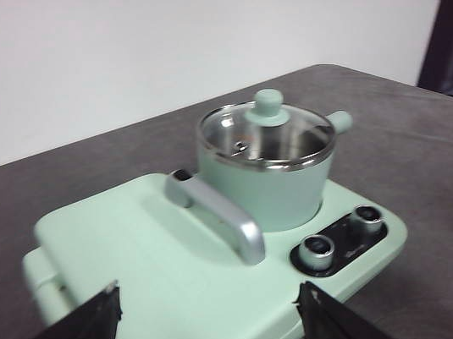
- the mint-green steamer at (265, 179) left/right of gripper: right
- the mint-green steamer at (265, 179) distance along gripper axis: 26.8 cm
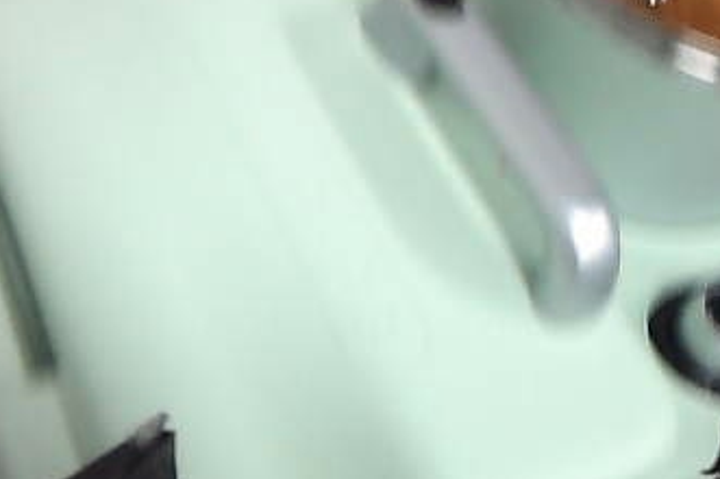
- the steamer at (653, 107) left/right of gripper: right
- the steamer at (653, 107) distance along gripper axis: 22.6 cm
